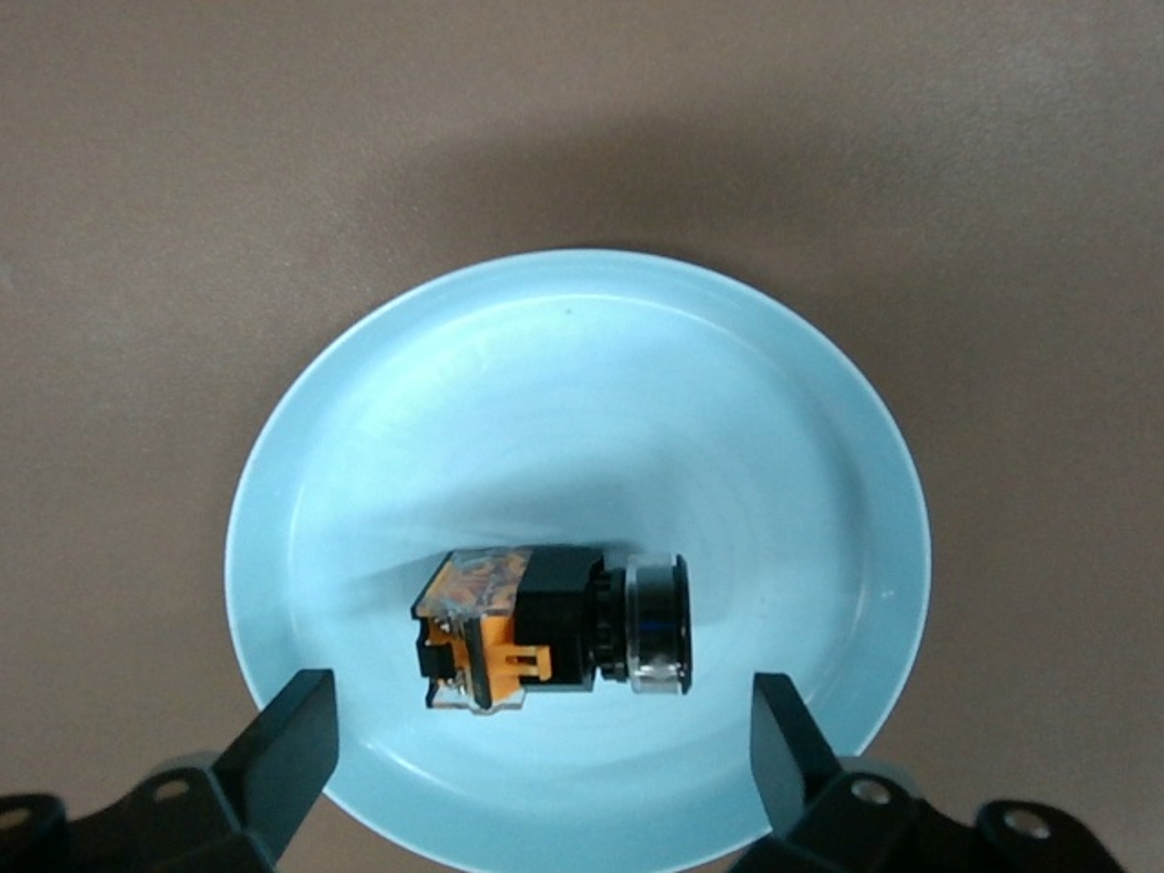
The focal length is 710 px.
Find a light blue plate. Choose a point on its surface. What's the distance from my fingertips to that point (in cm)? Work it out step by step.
Where the fingertips would meet: at (543, 710), depth ≈ 16.4 cm
Light blue plate: at (624, 401), depth ≈ 18.5 cm
Forward = object depth - fingertip depth = 18.5 - 16.4 = 2.1 cm
Right of the fingertips ≈ 2.0 cm
Down from the fingertips ≈ -7.3 cm
Distance = sqrt(forward^2 + right^2 + down^2) = sqrt(2.1^2 + 2.0^2 + (-7.3)^2) = 7.9 cm
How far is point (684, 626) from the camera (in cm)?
16.9
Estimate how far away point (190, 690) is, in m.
0.213
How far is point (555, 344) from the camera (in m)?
0.178
